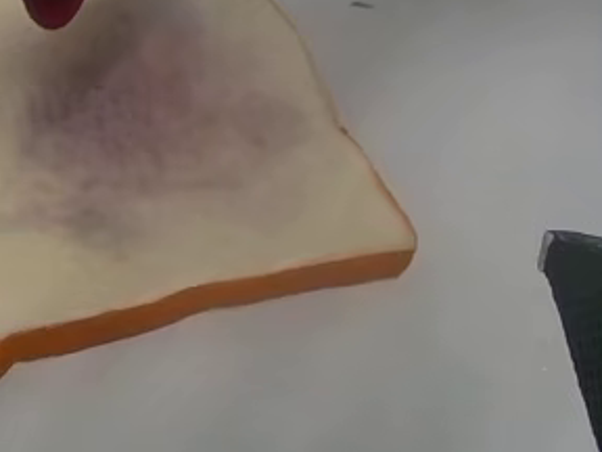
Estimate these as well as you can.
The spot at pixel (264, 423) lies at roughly 17.9cm from the camera.
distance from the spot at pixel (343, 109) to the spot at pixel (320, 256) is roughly 6.2cm
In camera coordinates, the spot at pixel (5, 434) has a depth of 16.7cm.
